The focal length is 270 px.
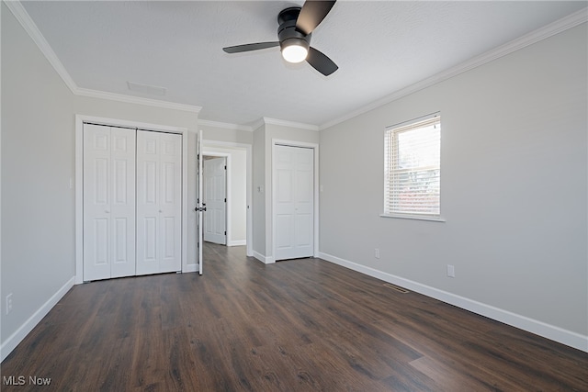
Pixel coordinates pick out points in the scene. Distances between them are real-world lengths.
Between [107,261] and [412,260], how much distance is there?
13.0ft

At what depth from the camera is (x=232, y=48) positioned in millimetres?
2037

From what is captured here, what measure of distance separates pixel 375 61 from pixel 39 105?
10.4 ft

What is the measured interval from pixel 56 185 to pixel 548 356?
14.9 ft

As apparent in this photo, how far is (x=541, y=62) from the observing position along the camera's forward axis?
228 centimetres

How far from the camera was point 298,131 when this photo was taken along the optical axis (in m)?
5.04

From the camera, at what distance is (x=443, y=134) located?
3.02m

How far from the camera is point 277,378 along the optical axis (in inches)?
67.1

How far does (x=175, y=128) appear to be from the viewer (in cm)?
405

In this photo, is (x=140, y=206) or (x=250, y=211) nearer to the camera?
(x=140, y=206)

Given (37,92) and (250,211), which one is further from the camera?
(250,211)

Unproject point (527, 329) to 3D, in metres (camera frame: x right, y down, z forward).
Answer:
(1.98, 1.13, 2.32)

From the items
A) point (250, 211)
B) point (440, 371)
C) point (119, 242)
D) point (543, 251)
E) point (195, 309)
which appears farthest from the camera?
point (250, 211)

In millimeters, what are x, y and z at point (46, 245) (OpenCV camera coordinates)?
(-2344, 470, 2598)

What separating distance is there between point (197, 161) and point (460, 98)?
356 cm

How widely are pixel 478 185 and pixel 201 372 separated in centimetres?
287

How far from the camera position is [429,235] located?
3162 mm

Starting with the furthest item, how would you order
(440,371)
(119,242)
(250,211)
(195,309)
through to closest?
(250,211)
(119,242)
(195,309)
(440,371)

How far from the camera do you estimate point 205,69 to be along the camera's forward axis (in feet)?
9.59

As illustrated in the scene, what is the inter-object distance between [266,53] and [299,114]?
1874 millimetres

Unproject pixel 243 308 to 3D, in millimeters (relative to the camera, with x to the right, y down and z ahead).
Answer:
(-506, 1142, 2771)

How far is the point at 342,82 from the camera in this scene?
3268 millimetres
